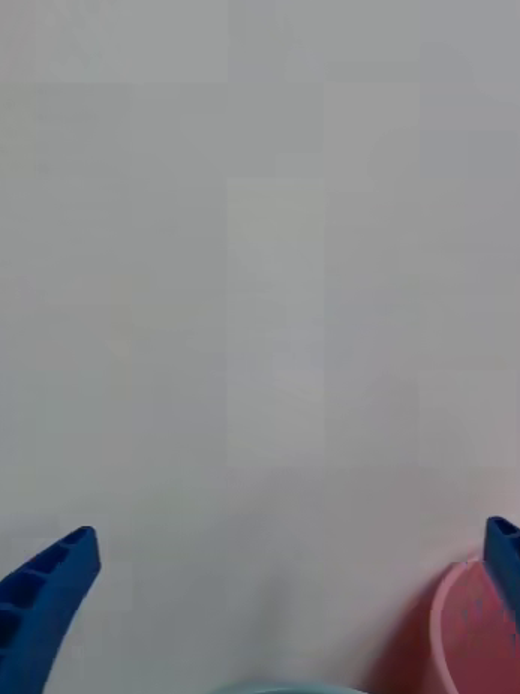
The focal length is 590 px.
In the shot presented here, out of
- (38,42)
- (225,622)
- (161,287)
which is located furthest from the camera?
(225,622)

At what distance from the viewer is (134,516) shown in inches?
6.98

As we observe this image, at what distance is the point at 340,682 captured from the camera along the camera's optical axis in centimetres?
26.5

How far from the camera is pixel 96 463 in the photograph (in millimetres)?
165

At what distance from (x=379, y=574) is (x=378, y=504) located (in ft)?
0.139

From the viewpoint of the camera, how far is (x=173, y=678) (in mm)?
210

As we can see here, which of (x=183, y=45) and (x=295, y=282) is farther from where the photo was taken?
(x=295, y=282)

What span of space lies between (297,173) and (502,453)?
19.4cm

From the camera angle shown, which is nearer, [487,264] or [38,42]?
[38,42]

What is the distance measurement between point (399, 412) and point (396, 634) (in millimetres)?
128

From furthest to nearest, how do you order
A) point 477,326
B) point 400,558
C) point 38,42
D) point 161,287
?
point 400,558 > point 477,326 > point 161,287 > point 38,42

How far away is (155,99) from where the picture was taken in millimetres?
142

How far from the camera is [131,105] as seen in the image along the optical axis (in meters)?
0.140

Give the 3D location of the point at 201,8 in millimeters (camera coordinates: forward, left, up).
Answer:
(142, 13, 79)

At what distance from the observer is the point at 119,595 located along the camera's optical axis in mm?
184

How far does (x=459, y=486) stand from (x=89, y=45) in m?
0.238

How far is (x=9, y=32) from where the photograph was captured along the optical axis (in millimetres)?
123

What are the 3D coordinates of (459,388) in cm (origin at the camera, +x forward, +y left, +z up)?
(25.0, -8.7, -1.8)

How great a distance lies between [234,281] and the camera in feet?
0.558

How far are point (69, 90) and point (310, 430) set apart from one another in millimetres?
128

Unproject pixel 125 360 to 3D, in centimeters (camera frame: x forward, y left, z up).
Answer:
(15.9, 3.6, -0.4)

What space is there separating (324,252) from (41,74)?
0.299 ft

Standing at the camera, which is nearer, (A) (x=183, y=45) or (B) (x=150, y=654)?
(A) (x=183, y=45)
